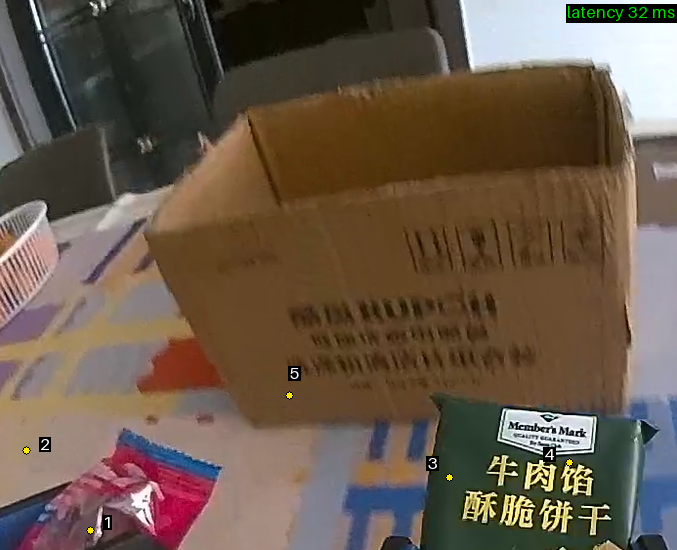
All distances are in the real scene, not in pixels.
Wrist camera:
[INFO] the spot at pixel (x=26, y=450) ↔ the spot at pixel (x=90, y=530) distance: 15.3 inches
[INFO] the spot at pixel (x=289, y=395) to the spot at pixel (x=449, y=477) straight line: 9.1 inches
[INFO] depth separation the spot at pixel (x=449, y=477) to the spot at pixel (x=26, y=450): 13.0 inches
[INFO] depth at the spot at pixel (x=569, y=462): 4.4 inches
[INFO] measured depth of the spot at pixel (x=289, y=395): 13.5 inches
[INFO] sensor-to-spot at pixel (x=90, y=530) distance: 5.1 inches
